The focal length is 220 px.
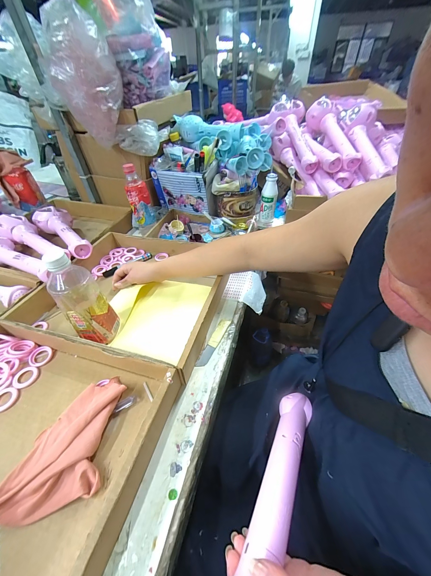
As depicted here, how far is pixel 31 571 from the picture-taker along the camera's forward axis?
0.230m

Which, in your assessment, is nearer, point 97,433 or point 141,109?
point 97,433

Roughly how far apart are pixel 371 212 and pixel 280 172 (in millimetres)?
662

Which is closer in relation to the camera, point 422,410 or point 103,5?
point 422,410

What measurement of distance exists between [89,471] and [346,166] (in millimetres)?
860

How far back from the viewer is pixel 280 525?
0.223 metres

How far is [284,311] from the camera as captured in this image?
1024mm

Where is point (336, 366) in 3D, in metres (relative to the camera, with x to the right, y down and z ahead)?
(0.141, 0.091, 0.262)

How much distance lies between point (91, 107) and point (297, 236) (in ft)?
1.910

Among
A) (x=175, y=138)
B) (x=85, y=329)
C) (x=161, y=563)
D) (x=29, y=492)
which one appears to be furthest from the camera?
(x=175, y=138)

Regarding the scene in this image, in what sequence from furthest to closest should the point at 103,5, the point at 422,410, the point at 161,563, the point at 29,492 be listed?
the point at 103,5, the point at 29,492, the point at 161,563, the point at 422,410

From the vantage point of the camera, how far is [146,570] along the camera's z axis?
22.8 cm

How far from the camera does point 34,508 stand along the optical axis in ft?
0.840

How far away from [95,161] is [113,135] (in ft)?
0.473

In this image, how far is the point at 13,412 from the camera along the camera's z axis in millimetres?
343

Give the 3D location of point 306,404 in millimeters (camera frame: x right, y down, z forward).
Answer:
(142, 181, 351)

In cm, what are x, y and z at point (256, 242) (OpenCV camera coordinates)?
(7.2, -8.0, 39.9)

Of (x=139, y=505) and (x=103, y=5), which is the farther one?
(x=103, y=5)

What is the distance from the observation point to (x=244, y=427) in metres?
0.401

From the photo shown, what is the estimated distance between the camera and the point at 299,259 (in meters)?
0.332

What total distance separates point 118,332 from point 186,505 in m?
0.294

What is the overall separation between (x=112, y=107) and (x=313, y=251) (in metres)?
0.609

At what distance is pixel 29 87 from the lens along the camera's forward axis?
23.64 inches
